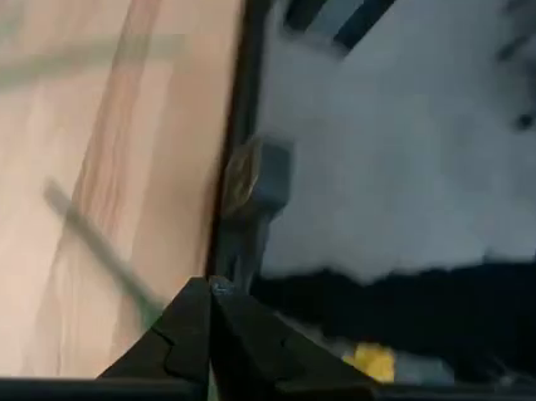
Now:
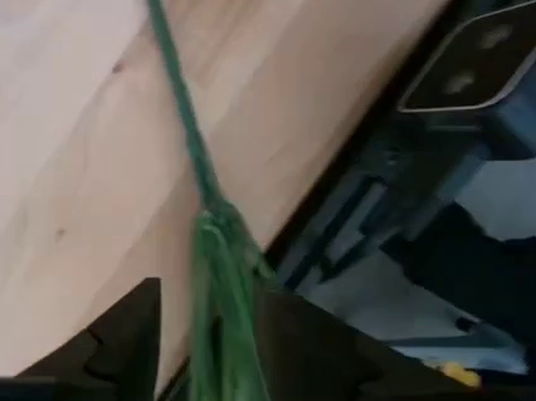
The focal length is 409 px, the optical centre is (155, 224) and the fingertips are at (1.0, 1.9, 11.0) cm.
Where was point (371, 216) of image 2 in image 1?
[241, 269]
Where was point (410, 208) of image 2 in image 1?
[252, 257]
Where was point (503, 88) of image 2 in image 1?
[252, 181]
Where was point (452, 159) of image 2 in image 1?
[256, 227]
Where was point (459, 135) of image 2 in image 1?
[253, 215]
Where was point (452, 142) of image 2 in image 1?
[253, 220]
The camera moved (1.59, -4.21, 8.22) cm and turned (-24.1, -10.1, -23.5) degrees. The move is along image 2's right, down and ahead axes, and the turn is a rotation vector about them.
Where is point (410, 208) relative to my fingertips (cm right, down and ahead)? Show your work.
Same point in image 1: (252, 257)
Lens distortion: small
Without the rotation = (252, 257) rotated by (24.1, 10.1, 23.5) degrees = (350, 138)
Parallax in y = 138 - 208 = -70 px
Pixels from centre = 138 - 224 = -86 px
Depth = (focal length * move down - pixels from centre * move ahead) / parallax = (409 * (-4.21) - (-86) * 8.22) / (-70) = (-1721.89 - (-706.92)) / (-70) = -1014.97 / (-70) = 14.5 cm
Right of the camera = (x - centre x) * depth / focal length = (410 - 155) * 14.5 / 409 = 9.0 cm
Down from the camera = (y - centre y) * depth / focal length = (208 - 224) * 14.5 / 409 = -0.6 cm
From the fingertips = (right, down, depth) - fingertips = (9.0, -0.6, 14.5) - (1.0, 1.9, 11.0) = (8.0, -2.5, 3.5) cm
Between the fingers? no
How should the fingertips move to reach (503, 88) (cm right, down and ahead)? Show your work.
Same point in image 1: (252, 181)
Lens distortion: small
Without the rotation = (252, 181) rotated by (24.1, 10.1, 23.5) degrees = (400, 54)
Parallax in x = 400 - 503 = -103 px
Pixels from centre = 400 - 155 = 245 px
Depth = (focal length * move right - pixels from centre * move ahead) / parallax = (409 * 1.59 - 245 * 8.22) / (-103) = (650.31 - 2013.9) / (-103) = -1363.59 / (-103) = 13.2 cm
Right of the camera ≈ 11.4 cm
Down from the camera ≈ -4.4 cm
From the fingertips = (right, down, depth) - fingertips = (11.4, -4.4, 13.2) - (1.0, 1.9, 11.0) = (10.4, -6.3, 2.2) cm
Between the fingers? no
